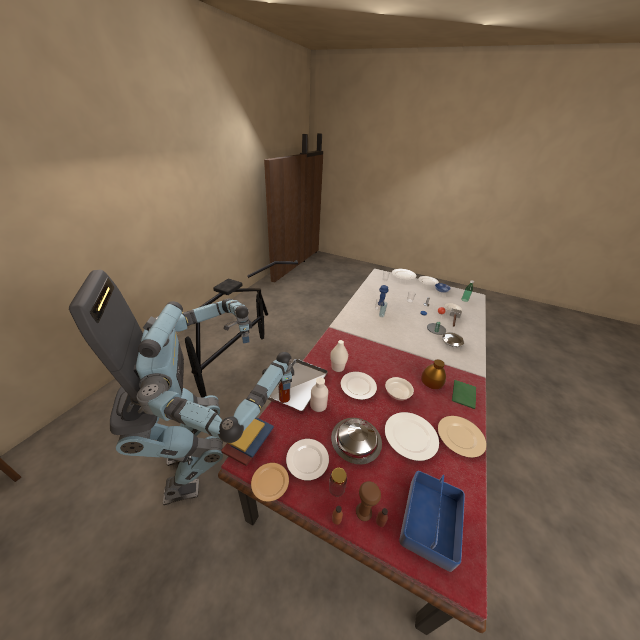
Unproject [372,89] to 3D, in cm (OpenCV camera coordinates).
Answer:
(74.9, -328.7, 408.6)

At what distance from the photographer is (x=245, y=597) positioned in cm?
160.9

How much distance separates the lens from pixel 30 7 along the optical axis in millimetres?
1676

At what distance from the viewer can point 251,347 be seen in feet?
10.89

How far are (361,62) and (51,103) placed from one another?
3821mm

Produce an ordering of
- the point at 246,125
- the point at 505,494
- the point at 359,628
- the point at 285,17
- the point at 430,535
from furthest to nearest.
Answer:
the point at 246,125, the point at 285,17, the point at 505,494, the point at 359,628, the point at 430,535

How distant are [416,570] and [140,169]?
3.31 meters

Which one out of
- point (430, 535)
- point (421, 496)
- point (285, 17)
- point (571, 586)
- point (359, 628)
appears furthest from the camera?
point (285, 17)

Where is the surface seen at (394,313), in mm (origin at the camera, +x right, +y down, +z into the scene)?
(694, -61, 2669)

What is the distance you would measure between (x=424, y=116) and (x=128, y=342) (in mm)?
4590

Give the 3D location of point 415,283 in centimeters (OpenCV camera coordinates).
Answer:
(106.2, -40.6, 318.7)

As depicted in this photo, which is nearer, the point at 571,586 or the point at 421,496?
the point at 421,496

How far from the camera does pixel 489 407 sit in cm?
278.4

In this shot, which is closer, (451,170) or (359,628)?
(359,628)

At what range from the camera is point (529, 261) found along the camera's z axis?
4.32 m

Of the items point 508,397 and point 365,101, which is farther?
point 365,101

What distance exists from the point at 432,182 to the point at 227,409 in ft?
13.89

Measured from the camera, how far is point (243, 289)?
8.834ft

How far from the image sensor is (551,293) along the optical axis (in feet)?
14.47

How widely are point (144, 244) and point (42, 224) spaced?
770 millimetres

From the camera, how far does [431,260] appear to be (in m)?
4.94

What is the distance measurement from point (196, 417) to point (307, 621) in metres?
1.35

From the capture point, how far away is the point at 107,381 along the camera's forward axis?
278.4 cm
